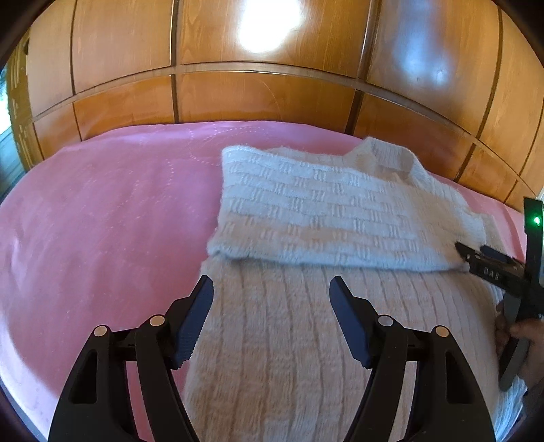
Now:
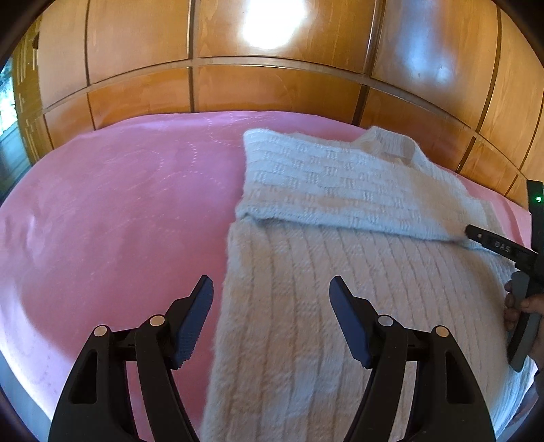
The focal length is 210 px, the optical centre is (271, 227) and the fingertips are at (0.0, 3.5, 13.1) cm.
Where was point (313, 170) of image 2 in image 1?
[297, 195]
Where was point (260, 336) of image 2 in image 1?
[228, 395]
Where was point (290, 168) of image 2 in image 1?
[271, 194]
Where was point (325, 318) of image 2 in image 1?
[300, 379]
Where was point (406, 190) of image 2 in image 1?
[403, 215]
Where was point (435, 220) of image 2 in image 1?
[435, 249]
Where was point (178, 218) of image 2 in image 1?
[148, 253]
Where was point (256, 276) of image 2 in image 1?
[226, 328]
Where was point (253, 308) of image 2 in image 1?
[222, 365]
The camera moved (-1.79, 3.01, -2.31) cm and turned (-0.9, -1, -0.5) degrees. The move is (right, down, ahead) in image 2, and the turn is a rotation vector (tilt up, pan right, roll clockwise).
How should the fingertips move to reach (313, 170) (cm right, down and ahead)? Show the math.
Same point in image 1: (297, 195)
Lens distortion: too large to triangulate
Depth by eye ≈ 23.0 cm
Right of the camera ≈ 4.8 cm
Down from the camera ≈ -6.5 cm
Offset = (right, down, depth) − fingertips = (4.8, -6.5, 23.0) − (0.0, 3.5, 13.1) = (4.8, -10.0, 9.9) cm
Between the fingers? no
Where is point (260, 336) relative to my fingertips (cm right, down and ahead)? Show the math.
Same point in image 1: (228, 395)
Lens distortion: too large to triangulate
Depth by eye ≈ 12.2 cm
Right of the camera ≈ -0.7 cm
Down from the camera ≈ 7.1 cm
Offset = (right, down, depth) − fingertips = (-0.7, 7.1, 12.2) − (0.0, 3.5, 13.1) = (-0.7, 3.6, -0.9) cm
Between the fingers? no
